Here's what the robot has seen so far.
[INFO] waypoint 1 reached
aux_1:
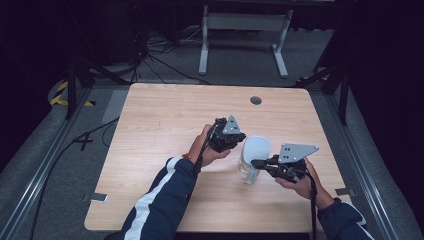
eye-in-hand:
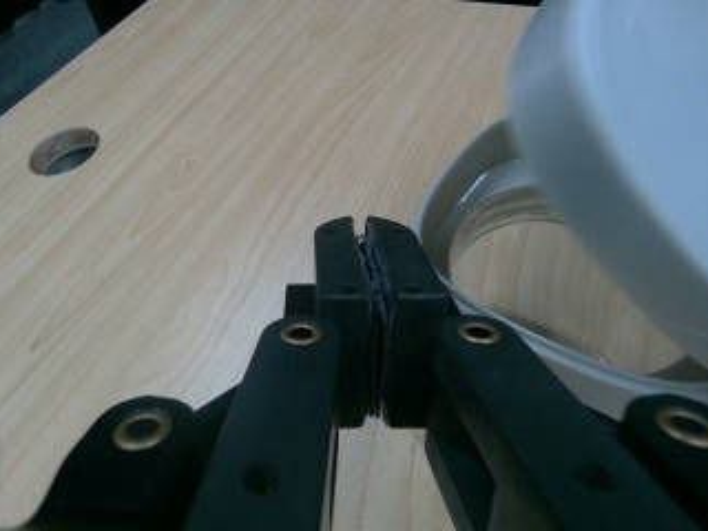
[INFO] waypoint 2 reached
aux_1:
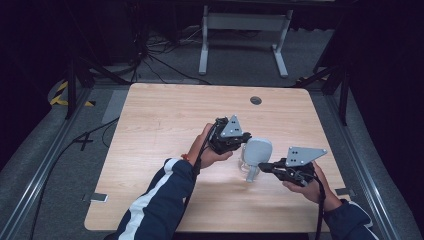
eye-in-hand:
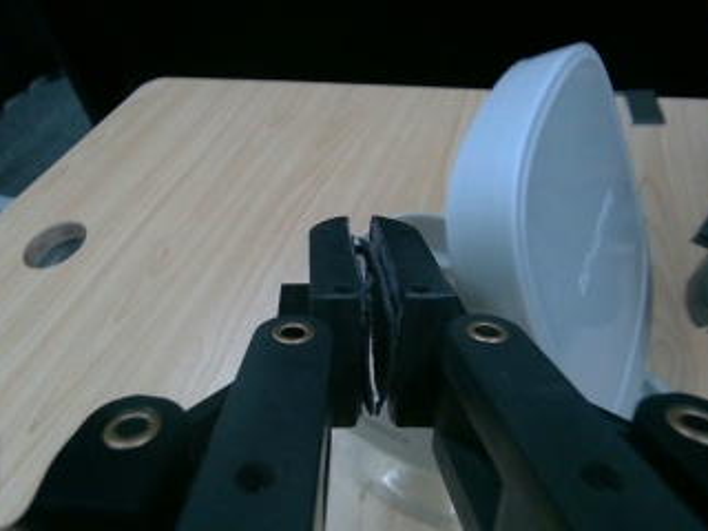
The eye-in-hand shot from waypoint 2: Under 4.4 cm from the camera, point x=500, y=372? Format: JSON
{"value": false}
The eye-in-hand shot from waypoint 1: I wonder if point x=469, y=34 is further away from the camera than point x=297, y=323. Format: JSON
{"value": true}
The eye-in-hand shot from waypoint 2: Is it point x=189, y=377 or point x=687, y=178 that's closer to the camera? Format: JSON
{"value": "point x=189, y=377"}
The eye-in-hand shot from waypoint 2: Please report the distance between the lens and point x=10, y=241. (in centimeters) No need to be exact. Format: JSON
{"value_cm": 36}
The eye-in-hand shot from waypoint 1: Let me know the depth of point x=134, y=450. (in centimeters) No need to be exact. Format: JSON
{"value_cm": 6}
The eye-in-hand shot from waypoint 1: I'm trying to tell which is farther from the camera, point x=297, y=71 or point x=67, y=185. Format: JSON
{"value": "point x=297, y=71"}
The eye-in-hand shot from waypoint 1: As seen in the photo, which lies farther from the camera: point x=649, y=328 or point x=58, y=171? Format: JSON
{"value": "point x=58, y=171"}
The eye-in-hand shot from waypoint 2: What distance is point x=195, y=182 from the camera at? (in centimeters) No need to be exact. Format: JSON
{"value_cm": 39}
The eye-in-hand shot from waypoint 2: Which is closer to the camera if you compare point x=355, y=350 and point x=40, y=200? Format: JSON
{"value": "point x=355, y=350"}
